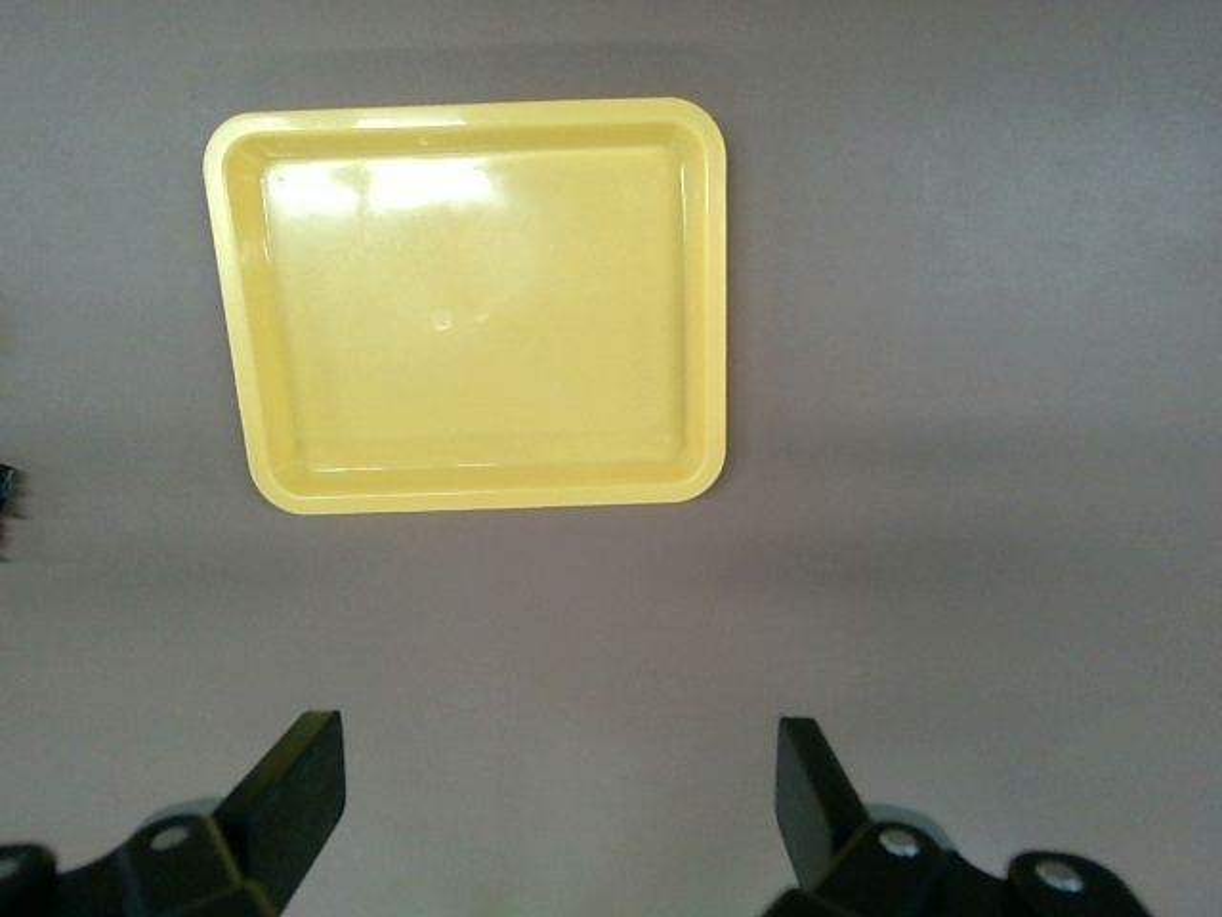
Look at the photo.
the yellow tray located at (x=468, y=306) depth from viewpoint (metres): 0.519
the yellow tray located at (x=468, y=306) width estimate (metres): 0.335
